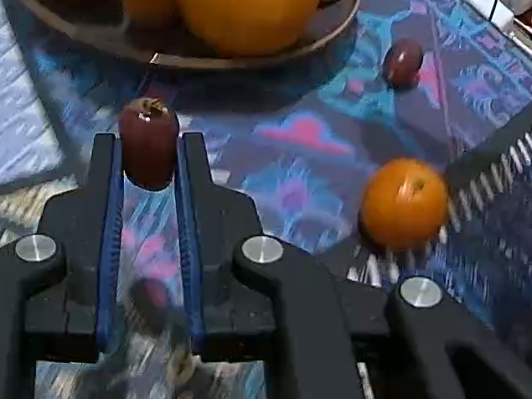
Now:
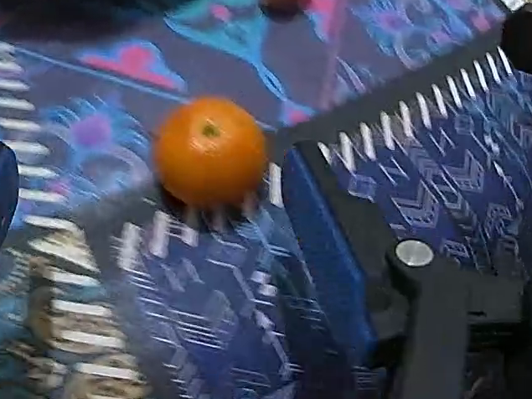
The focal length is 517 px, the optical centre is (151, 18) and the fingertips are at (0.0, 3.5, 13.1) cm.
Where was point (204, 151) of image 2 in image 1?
[411, 202]
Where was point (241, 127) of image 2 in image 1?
[433, 182]
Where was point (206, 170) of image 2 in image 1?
[413, 218]
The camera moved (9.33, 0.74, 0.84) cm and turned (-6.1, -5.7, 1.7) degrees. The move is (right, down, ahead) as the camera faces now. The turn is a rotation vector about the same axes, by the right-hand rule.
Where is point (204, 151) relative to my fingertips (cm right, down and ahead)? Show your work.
Same point in image 1: (411, 202)
Lens distortion: too large to triangulate
Estimated depth ≈ 14.1 cm
Right of the camera = (x - centre x) × depth / focal length = (204 - 151) × 14.1 / 517 = 1.4 cm
Down from the camera = (y - centre y) × depth / focal length = (151 - 18) × 14.1 / 517 = 3.6 cm
From the fingertips = (right, down, depth) - fingertips = (1.4, 3.6, 14.1) - (0.0, 3.5, 13.1) = (1.4, 0.1, 1.0) cm
If I closed now, would that point be between the fingertips? maybe
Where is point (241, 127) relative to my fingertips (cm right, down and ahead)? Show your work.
Same point in image 1: (433, 182)
Lens distortion: too large to triangulate
Estimated depth ≈ 14.3 cm
Right of the camera = (x - centre x) × depth / focal length = (241 - 151) × 14.3 / 517 = 2.5 cm
Down from the camera = (y - centre y) × depth / focal length = (127 - 18) × 14.3 / 517 = 3.0 cm
From the fingertips = (right, down, depth) - fingertips = (2.5, 3.0, 14.3) - (0.0, 3.5, 13.1) = (2.5, -0.5, 1.2) cm
If I closed now, would that point be between the fingertips? maybe
